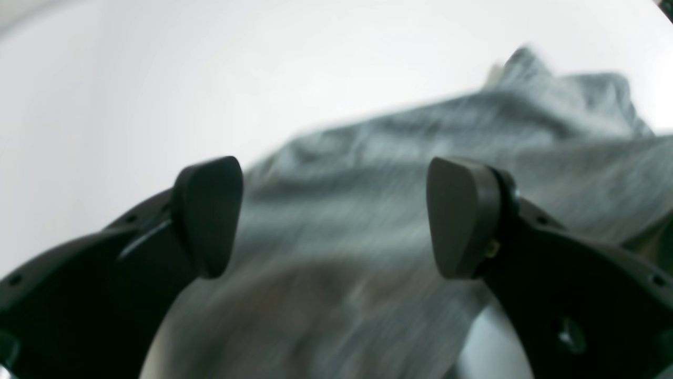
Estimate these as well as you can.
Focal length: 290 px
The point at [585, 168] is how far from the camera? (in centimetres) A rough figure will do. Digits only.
21
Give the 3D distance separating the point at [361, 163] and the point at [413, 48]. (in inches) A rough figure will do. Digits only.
5
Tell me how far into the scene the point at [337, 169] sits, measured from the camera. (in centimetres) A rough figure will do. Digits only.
21
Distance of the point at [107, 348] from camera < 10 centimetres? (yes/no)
yes
